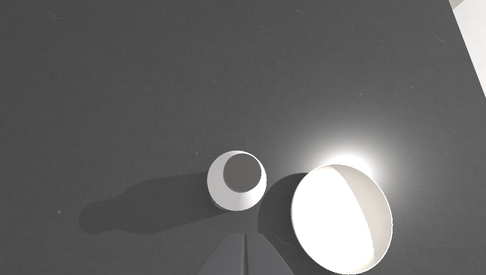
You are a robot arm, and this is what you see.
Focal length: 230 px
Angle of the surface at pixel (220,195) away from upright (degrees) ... 28
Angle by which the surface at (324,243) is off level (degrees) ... 31
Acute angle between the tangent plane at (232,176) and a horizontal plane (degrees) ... 0
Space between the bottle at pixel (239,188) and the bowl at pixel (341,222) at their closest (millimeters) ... 48
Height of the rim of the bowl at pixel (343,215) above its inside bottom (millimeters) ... 41
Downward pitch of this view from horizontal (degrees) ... 71
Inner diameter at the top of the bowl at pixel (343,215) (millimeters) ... 128
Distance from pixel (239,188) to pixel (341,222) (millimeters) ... 219
